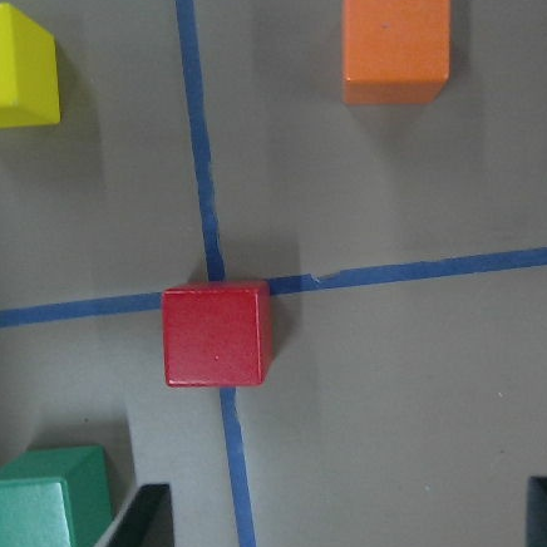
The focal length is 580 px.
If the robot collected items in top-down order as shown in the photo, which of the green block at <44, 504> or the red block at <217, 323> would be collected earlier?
the red block
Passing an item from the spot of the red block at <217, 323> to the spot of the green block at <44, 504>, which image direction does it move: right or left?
left
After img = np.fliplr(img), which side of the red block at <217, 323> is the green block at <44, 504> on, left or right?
right
